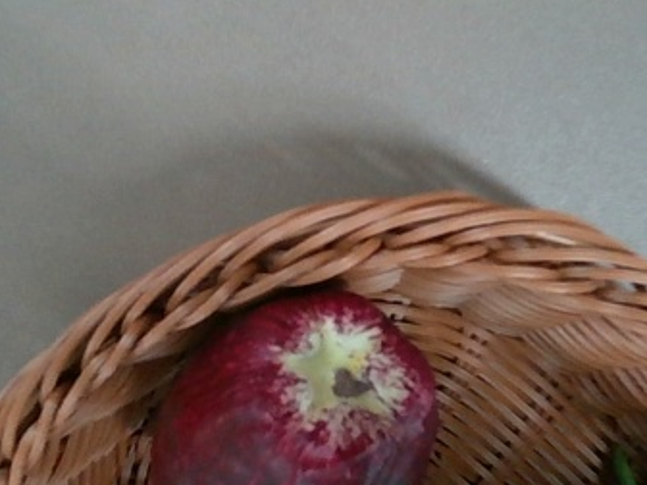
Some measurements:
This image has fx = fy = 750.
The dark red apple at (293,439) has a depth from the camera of 15.9cm.
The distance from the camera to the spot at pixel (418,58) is 23.0cm.
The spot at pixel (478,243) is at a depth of 17.5cm.
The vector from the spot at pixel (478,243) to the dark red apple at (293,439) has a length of 6.2cm.
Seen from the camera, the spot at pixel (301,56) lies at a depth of 22.8cm.
